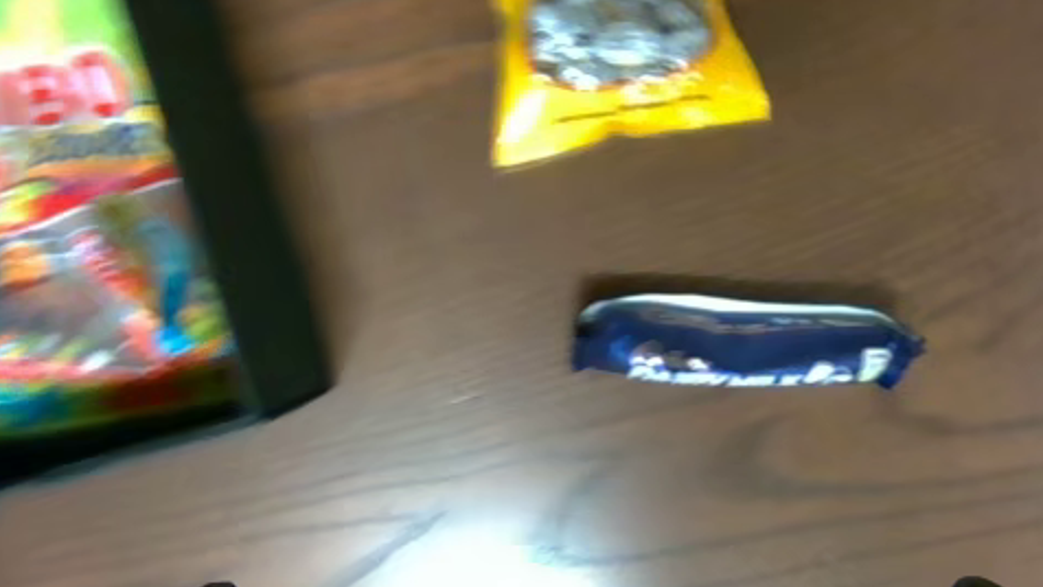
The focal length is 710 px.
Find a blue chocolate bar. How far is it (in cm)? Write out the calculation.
Location: (669, 338)
Edge pixels: (578, 335), (921, 350)
Apparent size = sqrt((921 - 578)^2 + (350 - 335)^2) = 343 px
Physical size ≈ 14.5 cm
Depth = focal length * physical size / apparent size = 710 * 14.5 / 343 = 30.0 cm
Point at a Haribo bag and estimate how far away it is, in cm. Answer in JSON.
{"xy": [31, 167], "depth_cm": 25.4}
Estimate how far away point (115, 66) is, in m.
0.251
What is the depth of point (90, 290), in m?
0.279
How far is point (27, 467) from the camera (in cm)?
27.4
